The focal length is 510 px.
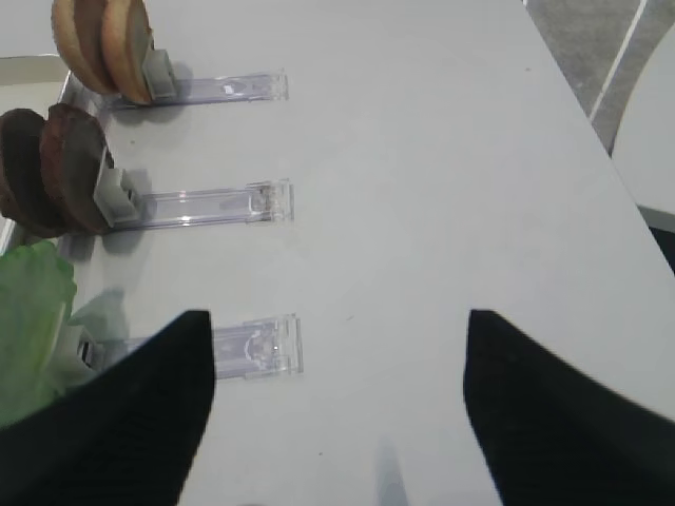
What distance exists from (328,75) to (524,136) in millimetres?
187

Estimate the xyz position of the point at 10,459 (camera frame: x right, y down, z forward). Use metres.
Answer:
(-0.039, 0.026, 0.061)

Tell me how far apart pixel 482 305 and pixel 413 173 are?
0.13 m

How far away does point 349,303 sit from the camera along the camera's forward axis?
0.34m

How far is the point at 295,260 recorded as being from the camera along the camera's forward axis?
0.35 m

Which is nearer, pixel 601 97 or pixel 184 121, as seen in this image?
pixel 184 121

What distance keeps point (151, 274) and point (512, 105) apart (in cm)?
33.9

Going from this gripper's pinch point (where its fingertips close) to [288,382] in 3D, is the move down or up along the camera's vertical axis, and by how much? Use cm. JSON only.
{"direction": "down", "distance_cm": 5.9}

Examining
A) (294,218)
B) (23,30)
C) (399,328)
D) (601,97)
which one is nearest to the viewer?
(399,328)

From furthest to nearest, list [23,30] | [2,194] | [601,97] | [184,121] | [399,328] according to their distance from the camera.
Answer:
[601,97], [23,30], [184,121], [399,328], [2,194]

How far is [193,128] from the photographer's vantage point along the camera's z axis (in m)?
0.44

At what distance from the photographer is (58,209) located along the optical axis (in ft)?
1.01

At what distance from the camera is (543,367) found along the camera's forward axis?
0.09m

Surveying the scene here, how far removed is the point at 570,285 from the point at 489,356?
10.86 inches

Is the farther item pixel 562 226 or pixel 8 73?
pixel 8 73

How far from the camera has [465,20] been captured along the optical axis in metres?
0.55

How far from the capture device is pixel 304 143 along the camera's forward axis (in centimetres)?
43.0

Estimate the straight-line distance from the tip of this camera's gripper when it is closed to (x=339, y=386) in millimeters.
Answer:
188

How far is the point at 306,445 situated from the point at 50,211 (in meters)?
0.20

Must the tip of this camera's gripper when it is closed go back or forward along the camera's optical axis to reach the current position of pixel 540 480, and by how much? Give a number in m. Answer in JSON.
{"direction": "back", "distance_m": 0.038}

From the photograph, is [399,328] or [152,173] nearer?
[399,328]

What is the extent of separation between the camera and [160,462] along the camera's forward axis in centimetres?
9.0

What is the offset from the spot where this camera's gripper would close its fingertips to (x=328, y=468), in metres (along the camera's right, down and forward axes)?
(-0.006, 0.098, 0.153)

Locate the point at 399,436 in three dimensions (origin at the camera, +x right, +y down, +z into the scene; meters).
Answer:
(0.032, 0.111, 0.286)

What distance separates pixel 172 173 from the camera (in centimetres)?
40.3

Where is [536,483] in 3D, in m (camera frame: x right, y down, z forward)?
(0.032, 0.041, 0.086)

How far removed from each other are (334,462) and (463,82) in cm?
35.8
